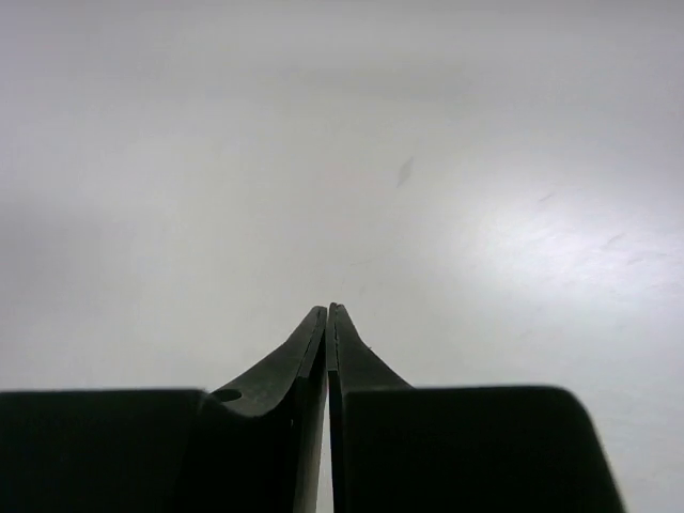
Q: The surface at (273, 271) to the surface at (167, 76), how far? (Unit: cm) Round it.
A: ~23 cm
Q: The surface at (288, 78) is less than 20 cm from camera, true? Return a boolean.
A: False
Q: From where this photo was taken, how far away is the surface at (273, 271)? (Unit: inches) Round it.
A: Around 13 in.
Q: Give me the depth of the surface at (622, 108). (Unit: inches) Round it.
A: About 12 in.
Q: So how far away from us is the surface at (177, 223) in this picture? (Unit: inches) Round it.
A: Roughly 14 in.
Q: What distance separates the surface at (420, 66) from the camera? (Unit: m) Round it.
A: Estimated at 0.34 m.
